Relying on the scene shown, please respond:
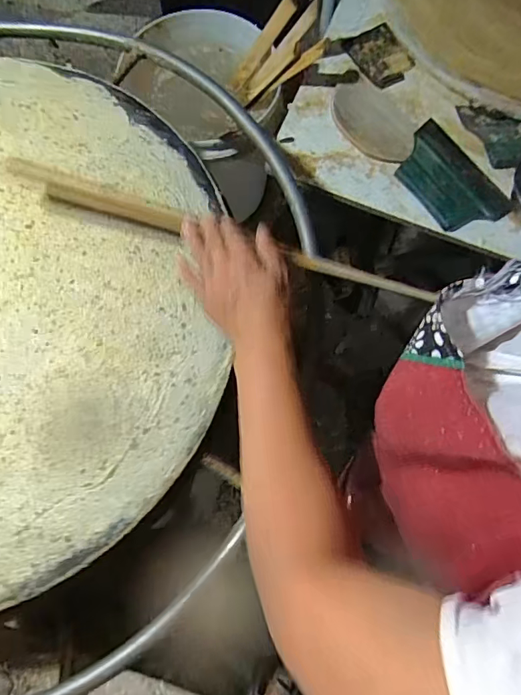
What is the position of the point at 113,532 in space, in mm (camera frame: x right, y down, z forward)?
(-140, 176, 452)

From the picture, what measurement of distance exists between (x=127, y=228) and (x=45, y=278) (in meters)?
0.105

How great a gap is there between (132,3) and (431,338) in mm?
923

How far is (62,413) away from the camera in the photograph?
47.6 cm

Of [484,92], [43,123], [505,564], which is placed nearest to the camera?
[505,564]

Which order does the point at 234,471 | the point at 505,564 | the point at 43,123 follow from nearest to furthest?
the point at 505,564 < the point at 234,471 < the point at 43,123

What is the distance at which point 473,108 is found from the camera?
78.5cm

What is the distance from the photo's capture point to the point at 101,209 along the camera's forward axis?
1.643 feet

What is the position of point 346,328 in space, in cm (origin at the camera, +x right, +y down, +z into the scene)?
(24.6, -5.6, 136.9)

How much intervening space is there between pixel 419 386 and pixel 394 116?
68.3 cm

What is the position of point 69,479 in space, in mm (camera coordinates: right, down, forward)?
(-186, 129, 462)

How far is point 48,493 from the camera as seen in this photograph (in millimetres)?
457

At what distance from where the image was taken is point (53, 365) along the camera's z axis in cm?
48.9

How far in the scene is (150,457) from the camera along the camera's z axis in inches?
18.54

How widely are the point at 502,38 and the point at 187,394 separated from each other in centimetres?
81.5

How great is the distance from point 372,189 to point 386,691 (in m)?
0.684

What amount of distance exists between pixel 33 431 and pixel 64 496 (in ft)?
0.236

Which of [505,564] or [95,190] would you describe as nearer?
[505,564]

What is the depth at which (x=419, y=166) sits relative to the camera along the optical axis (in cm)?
75.5

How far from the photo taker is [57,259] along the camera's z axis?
20.46 inches

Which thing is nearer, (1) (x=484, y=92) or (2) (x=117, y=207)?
(2) (x=117, y=207)

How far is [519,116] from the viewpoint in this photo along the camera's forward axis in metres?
0.778
